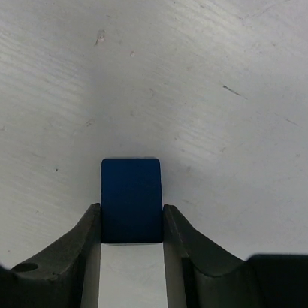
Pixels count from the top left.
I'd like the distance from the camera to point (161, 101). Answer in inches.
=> It's 5.3 inches away.
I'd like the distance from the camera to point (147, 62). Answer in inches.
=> It's 5.0 inches away.
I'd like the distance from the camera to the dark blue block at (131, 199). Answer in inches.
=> It's 5.4 inches away.
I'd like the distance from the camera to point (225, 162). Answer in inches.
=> It's 5.9 inches away.
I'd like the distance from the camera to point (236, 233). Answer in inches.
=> It's 6.7 inches away.
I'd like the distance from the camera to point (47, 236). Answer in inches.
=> It's 6.5 inches away.
